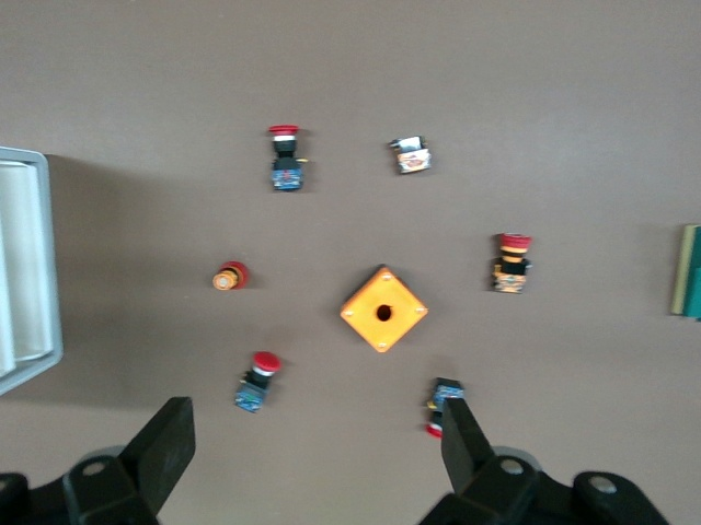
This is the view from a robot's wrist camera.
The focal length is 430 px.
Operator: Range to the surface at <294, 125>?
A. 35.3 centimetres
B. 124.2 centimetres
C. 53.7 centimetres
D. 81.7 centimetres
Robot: C
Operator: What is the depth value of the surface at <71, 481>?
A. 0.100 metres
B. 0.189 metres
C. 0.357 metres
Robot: A
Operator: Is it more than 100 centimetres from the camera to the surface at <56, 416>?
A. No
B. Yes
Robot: A
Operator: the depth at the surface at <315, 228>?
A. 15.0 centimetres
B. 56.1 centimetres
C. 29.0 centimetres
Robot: B
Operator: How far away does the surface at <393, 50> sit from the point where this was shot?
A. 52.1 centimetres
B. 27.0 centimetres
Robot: A
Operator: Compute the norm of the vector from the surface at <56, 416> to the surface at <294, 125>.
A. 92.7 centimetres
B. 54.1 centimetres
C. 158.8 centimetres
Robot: B
